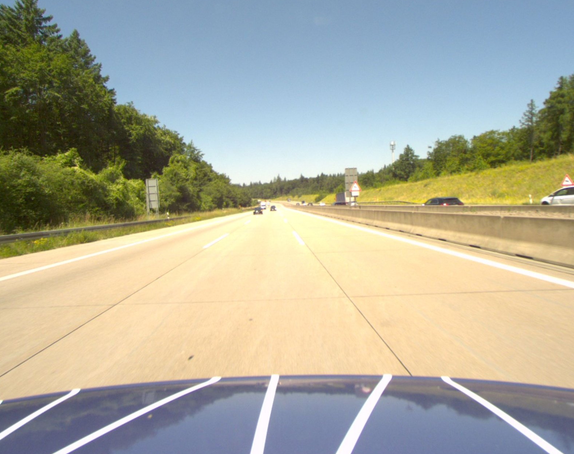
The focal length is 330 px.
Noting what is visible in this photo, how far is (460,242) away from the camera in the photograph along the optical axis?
1126cm

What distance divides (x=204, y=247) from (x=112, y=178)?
18.7 meters

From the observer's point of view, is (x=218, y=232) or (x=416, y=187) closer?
(x=218, y=232)

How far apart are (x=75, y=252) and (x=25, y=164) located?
975 cm

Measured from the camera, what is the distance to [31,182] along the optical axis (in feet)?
59.7

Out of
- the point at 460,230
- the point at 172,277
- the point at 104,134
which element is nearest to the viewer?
the point at 172,277

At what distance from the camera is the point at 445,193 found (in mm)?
60809

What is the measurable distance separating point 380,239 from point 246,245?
5.79 m

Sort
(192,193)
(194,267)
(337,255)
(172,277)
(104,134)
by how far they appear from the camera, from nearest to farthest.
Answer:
(172,277), (194,267), (337,255), (192,193), (104,134)

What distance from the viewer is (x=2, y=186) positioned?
1718 centimetres

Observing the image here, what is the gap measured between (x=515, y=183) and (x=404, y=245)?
4124 centimetres

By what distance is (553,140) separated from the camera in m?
66.4

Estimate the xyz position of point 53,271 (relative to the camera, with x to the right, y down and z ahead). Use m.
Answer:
(-6.75, 1.26, 9.38)

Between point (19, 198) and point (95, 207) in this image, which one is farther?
point (95, 207)

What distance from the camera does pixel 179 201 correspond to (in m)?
51.1

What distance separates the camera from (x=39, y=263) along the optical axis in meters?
10.9

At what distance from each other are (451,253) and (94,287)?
9724 millimetres

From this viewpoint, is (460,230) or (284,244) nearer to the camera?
(460,230)

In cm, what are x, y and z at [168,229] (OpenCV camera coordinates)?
(-965, 19, 2640)

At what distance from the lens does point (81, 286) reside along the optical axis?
7388 millimetres

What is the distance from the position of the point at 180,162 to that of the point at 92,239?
39962mm

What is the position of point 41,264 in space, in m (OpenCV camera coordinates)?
(-8.05, 1.22, 10.64)

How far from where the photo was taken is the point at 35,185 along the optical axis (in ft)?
61.2
